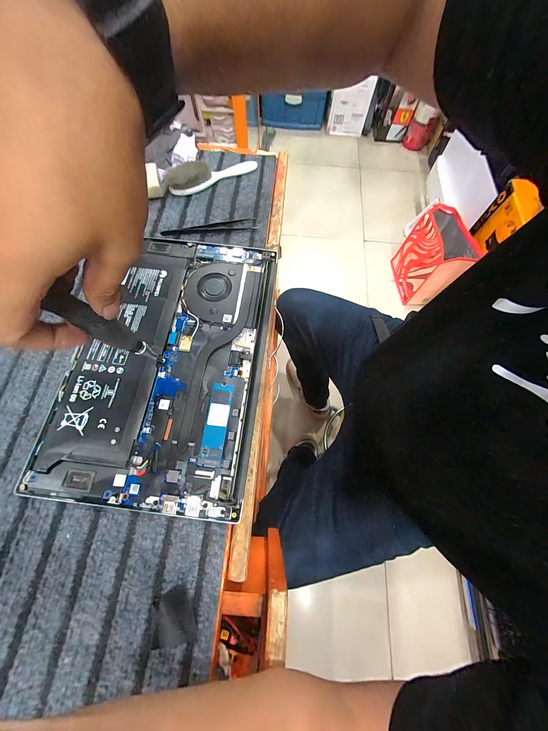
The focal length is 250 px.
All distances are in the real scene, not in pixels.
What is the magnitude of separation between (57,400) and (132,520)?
5.85 inches

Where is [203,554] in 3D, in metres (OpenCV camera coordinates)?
(-0.065, 0.174, 0.227)

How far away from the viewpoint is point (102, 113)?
89mm

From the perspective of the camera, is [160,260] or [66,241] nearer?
[66,241]

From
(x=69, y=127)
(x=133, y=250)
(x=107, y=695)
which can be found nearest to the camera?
(x=69, y=127)

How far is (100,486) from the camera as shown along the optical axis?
9.11 inches

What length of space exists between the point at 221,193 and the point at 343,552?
25.12 inches

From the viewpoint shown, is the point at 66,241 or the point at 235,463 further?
the point at 235,463

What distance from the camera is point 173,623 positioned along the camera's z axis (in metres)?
0.209

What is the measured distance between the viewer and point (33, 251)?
4.05 inches

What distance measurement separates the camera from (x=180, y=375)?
0.271 meters

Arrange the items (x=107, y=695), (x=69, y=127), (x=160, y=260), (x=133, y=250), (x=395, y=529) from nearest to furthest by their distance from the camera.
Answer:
(x=69, y=127) → (x=133, y=250) → (x=107, y=695) → (x=160, y=260) → (x=395, y=529)

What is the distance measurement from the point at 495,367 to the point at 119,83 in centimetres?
31.1

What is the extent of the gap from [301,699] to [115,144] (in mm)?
341

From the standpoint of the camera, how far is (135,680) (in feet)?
0.644

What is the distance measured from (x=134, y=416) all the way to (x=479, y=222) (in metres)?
1.450

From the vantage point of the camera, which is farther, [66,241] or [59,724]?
[59,724]

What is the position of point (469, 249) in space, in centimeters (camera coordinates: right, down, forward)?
(82.2, -48.8, 103.3)

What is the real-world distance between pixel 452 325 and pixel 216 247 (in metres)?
0.300

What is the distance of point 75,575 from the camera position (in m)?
0.219

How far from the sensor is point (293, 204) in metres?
1.479

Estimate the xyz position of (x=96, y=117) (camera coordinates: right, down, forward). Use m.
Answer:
(-0.064, -0.089, 0.088)

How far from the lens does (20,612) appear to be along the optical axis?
8.25 inches
